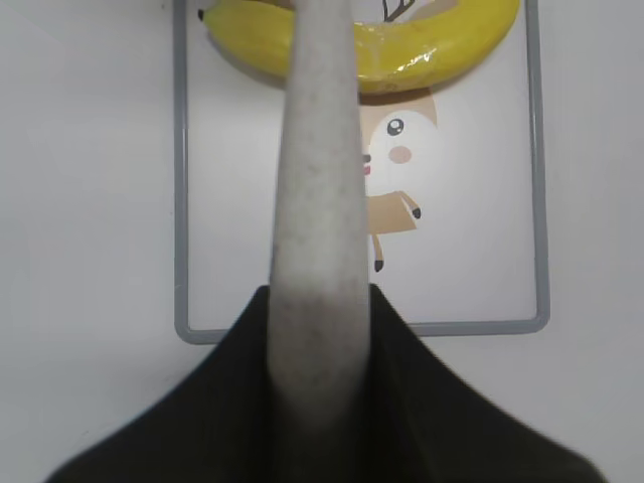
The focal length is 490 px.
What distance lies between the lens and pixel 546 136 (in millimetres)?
306

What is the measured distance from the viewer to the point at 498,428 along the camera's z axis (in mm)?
65

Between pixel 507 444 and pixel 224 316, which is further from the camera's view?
pixel 224 316

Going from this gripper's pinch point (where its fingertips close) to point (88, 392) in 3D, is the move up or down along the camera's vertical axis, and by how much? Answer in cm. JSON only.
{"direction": "down", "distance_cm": 7.6}

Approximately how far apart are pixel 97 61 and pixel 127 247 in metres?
0.116

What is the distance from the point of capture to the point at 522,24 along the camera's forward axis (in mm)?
307

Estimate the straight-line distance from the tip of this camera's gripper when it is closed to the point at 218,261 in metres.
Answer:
0.188

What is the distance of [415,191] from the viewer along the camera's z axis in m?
0.301

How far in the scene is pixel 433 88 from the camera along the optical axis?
304 mm

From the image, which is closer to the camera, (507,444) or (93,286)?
(507,444)

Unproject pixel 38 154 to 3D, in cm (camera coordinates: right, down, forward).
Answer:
(-17.4, -4.2, 30.4)

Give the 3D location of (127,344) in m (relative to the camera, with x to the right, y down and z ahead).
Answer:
(-0.119, 0.073, 0.300)

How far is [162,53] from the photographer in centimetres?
30.7

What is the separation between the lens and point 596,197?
1.004 ft

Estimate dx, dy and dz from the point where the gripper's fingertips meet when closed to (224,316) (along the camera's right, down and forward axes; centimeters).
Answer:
(-5.8, 3.0, 17.5)

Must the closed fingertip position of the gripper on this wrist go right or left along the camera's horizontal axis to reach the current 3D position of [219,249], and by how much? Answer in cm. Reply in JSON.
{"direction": "left", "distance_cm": 6.2}

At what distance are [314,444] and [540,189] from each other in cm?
26.6

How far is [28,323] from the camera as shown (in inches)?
11.80

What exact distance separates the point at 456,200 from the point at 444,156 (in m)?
0.028

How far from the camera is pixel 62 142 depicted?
0.305 metres

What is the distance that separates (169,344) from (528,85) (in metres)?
0.271

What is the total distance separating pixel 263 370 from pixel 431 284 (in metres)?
0.226

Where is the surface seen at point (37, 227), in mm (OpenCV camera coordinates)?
(-174, 3, 302)

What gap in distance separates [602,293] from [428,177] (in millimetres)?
127

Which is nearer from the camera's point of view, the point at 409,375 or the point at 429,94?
the point at 409,375
